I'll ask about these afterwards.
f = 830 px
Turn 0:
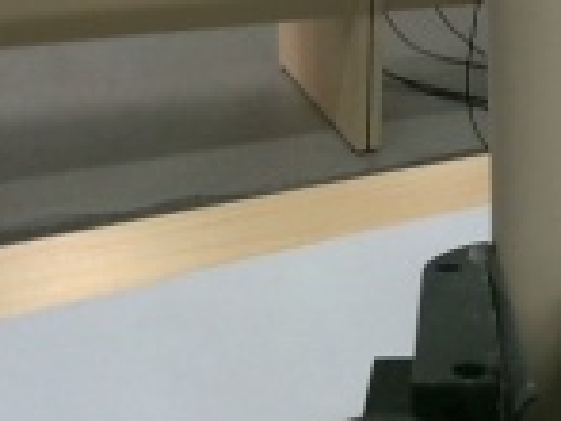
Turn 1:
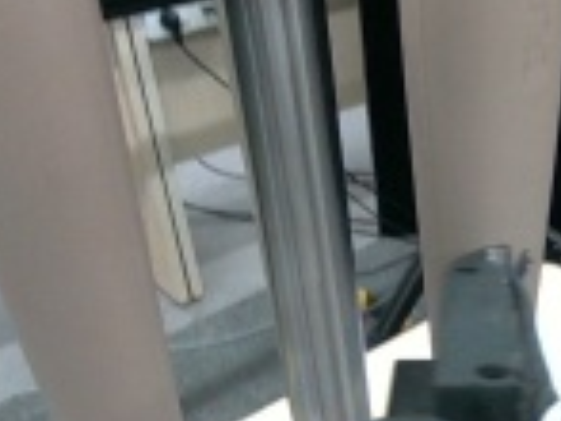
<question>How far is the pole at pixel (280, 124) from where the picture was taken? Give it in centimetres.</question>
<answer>15.1</answer>
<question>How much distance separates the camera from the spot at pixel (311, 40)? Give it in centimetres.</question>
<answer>14.7</answer>
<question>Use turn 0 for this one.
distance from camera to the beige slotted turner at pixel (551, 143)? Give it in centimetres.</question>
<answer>8.8</answer>
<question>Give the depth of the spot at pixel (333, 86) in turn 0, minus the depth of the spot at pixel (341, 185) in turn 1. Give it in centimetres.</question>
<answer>189.3</answer>
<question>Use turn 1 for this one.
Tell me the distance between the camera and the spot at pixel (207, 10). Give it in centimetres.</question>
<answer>171.1</answer>
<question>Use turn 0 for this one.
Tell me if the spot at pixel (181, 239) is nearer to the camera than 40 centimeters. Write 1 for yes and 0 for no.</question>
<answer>0</answer>
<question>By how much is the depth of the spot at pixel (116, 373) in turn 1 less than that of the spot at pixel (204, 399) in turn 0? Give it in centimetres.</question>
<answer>23.8</answer>
